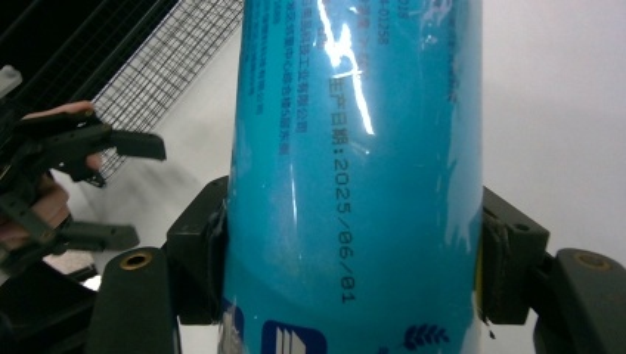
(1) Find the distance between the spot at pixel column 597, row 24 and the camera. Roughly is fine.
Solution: 20 centimeters
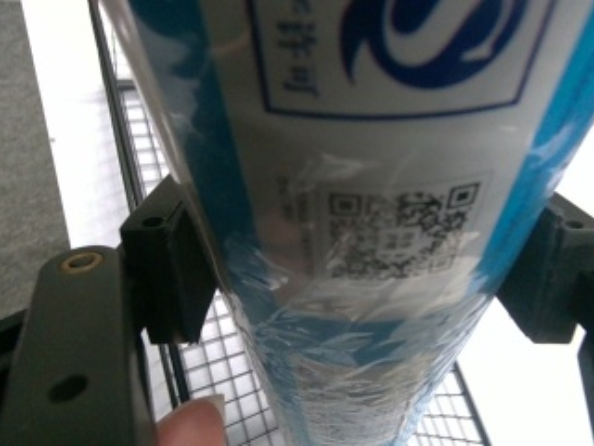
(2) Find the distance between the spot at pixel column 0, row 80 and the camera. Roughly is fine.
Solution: 96 centimeters
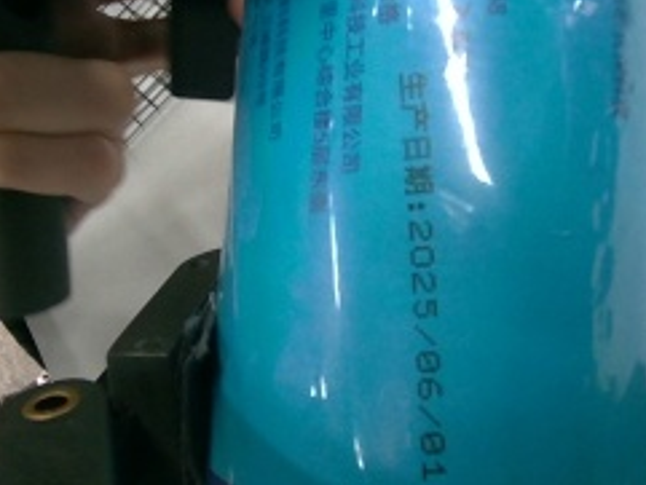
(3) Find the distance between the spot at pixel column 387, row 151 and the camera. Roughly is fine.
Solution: 6 centimeters
